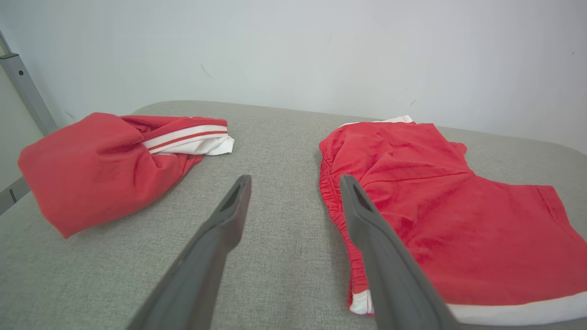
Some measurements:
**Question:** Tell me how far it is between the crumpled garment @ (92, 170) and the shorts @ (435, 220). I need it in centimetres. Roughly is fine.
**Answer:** They're about 32 cm apart.

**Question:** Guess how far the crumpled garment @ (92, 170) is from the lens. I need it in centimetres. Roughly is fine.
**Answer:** Roughly 18 cm from the viewpoint.

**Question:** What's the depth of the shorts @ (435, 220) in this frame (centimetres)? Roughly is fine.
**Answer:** I'd say 23 cm.

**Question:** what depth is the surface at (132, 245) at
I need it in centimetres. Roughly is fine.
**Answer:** Looks like 19 cm.

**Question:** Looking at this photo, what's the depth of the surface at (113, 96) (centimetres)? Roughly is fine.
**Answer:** It's 62 cm away.

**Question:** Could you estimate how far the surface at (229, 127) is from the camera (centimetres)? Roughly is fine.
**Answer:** 36 cm.

